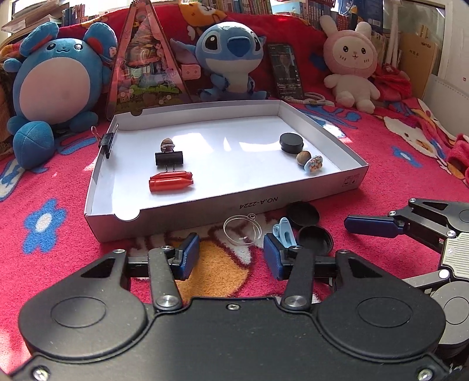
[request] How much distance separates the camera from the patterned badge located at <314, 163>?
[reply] 0.26 m
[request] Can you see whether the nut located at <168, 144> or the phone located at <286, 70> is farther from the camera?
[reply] the phone
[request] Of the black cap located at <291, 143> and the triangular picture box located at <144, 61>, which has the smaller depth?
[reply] the black cap
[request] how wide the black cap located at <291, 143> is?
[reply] 0.03 m
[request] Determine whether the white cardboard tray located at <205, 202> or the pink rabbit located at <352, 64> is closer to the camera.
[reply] the white cardboard tray
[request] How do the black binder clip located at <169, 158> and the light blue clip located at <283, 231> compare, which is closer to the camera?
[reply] the light blue clip
